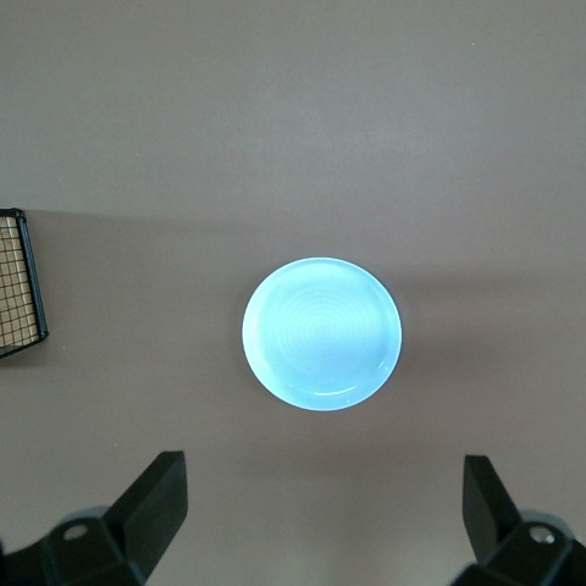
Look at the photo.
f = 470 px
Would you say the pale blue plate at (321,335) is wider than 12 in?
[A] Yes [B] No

B

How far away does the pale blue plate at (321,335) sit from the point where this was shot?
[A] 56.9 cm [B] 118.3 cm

A

